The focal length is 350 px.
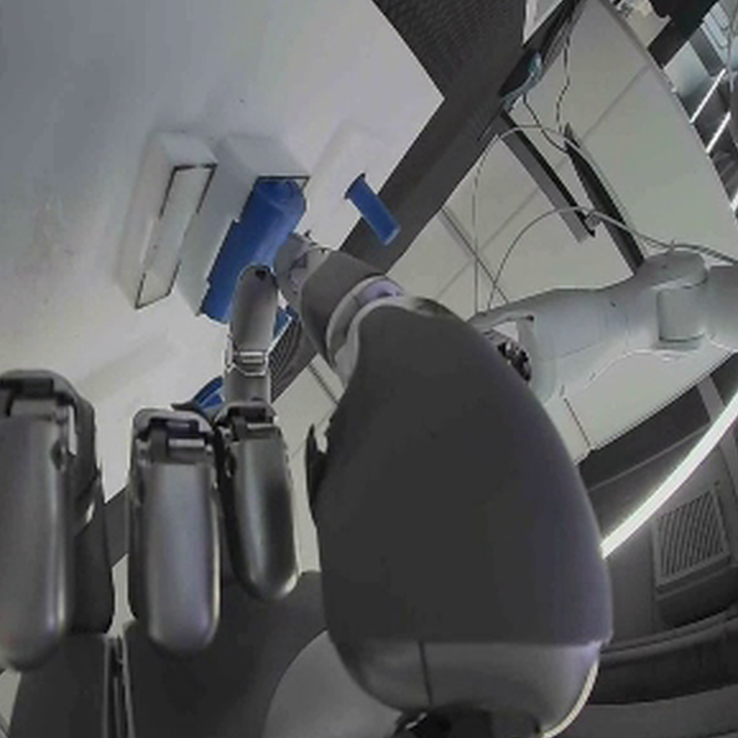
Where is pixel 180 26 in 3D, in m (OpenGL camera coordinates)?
(-0.044, 0.071, -0.062)

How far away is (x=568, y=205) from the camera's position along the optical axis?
77.9 cm

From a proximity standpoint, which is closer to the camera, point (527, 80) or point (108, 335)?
point (108, 335)

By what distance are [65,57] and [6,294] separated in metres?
0.057

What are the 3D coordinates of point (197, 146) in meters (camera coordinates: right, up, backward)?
(-0.051, 0.057, -0.091)

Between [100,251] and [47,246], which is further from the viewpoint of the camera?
[100,251]

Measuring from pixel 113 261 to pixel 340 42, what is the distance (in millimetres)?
115

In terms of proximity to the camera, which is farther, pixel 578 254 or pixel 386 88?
pixel 578 254

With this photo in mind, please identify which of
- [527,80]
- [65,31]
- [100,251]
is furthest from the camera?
[527,80]

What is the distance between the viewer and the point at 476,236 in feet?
4.406

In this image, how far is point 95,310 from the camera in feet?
0.335

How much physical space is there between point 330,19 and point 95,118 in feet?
0.300

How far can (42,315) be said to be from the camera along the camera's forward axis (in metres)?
0.078

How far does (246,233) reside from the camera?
12.4cm

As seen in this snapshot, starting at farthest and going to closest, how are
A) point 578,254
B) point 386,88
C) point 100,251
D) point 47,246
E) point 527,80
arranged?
point 578,254
point 527,80
point 386,88
point 100,251
point 47,246

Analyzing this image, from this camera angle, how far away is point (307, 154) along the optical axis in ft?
0.533

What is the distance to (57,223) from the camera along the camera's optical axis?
6.6 centimetres

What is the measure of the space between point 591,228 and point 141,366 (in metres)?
0.958

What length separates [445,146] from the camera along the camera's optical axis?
1.561ft

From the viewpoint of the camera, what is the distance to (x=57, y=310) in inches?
3.28

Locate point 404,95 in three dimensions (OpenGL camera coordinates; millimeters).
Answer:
(30, 149, -211)

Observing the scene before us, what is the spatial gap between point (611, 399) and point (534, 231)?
0.673 m

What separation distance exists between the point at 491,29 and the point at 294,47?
0.266m
